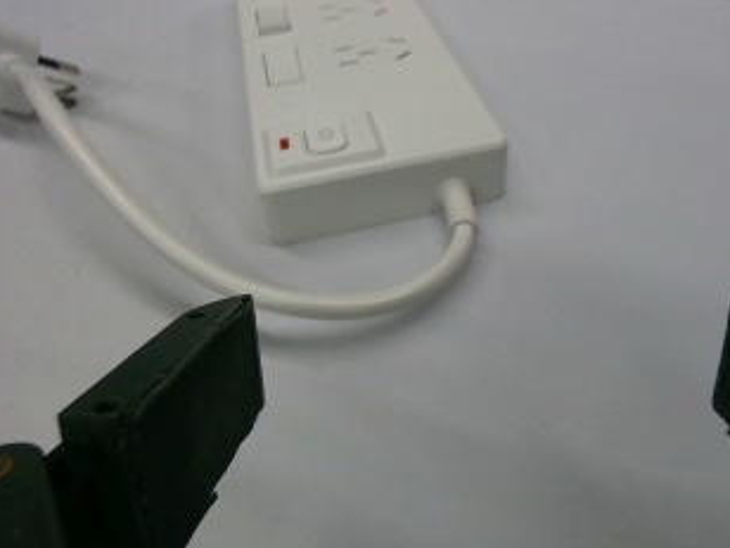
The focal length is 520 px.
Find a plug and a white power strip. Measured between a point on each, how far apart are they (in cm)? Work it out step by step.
Plug: pixel (3, 46), depth ≈ 20.6 cm
White power strip: pixel (375, 126), depth ≈ 18.2 cm
Offset in the image plane ≈ 15.7 cm
Depth offset = 20.6 − 18.2 = 2.4 cm
Distance = √(offset in the image plane² + depth offset²) = √(15.7² + 2.4²) = 15.9 cm
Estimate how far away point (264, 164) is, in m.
0.17
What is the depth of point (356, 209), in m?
0.18
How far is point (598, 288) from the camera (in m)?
0.17
